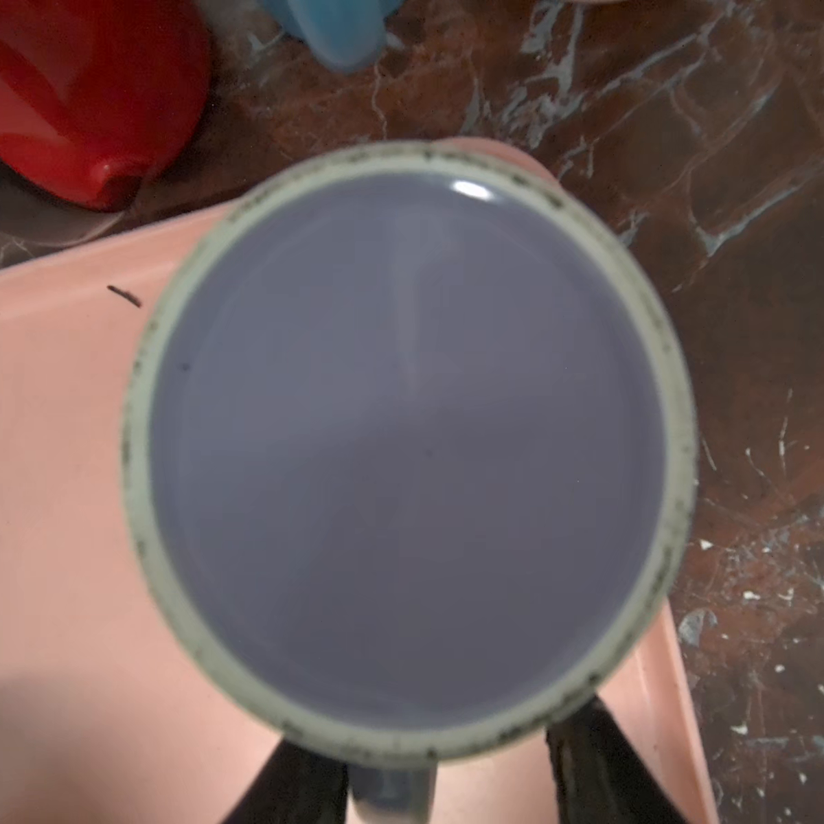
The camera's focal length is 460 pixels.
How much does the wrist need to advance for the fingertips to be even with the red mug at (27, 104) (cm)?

6.8 cm or so.

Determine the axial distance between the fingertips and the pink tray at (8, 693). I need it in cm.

Close to 3.9 cm.

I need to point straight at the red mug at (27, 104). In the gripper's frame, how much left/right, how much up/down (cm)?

To line the gripper up with the red mug at (27, 104) in its own frame, it should move 9.7 cm left and 10.0 cm up.

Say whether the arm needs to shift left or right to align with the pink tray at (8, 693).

Hmm, left.

